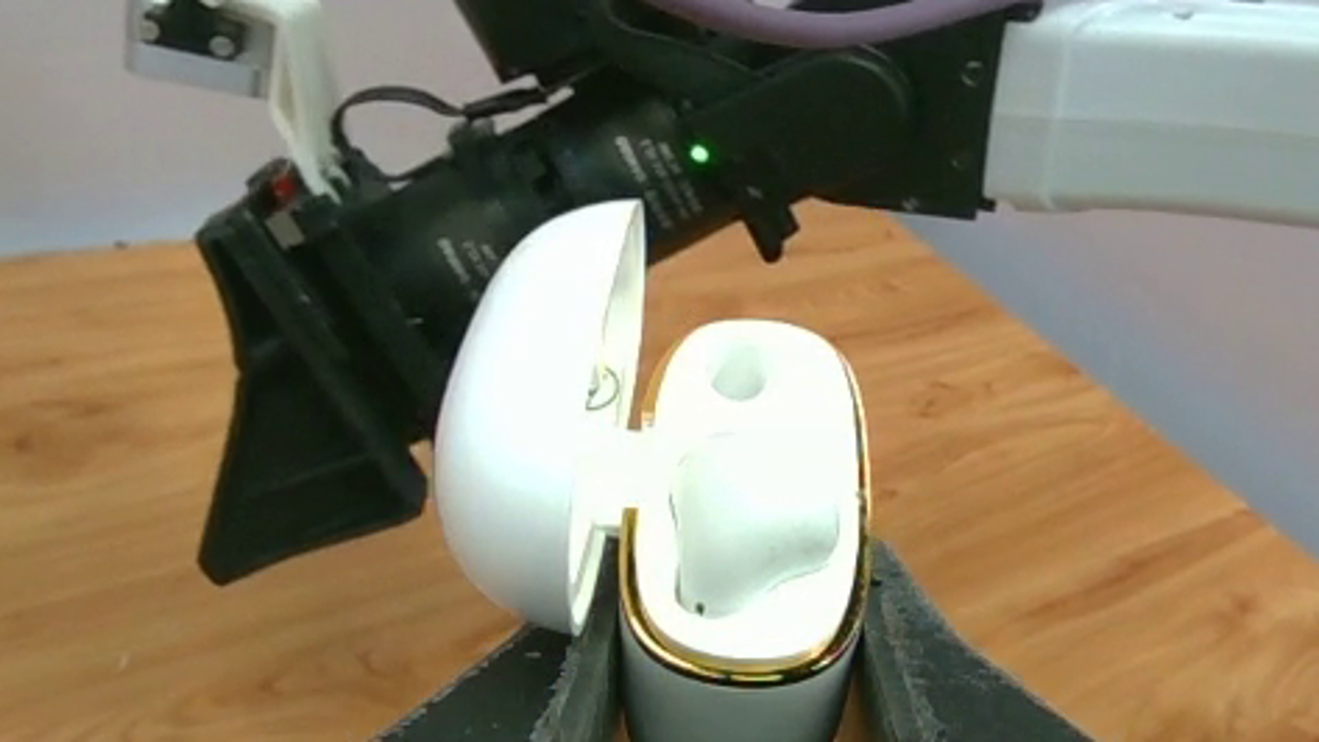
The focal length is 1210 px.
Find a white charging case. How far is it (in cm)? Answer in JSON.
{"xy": [720, 478], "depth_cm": 10.7}
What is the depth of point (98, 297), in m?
0.651
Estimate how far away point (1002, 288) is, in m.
1.021
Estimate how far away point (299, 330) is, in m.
0.331
